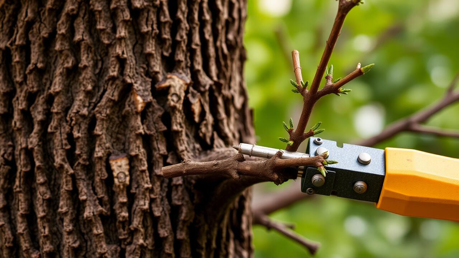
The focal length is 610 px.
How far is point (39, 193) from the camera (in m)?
0.60
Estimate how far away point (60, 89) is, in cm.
60.2
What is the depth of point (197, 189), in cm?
62.1
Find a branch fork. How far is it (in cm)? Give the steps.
Pixel: (245, 168)
Endpoints: (161, 170), (332, 161)
Size in pixels = sqrt((332 - 161)^2 + (170 - 161)^2) = 171 px
Actual size: about 14.3 cm
Distance = focal length * actual size / size in pixels = 610 * 14.3 / 171 = 51.0 cm
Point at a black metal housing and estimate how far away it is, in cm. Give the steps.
Pixel: (347, 171)
Endpoints: (307, 167), (383, 176)
Size in pixels = sqrt((383 - 307)^2 + (176 - 167)^2) = 77 px
Actual size: about 6.6 cm
Distance = focal length * actual size / size in pixels = 610 * 6.6 / 77 = 52.3 cm
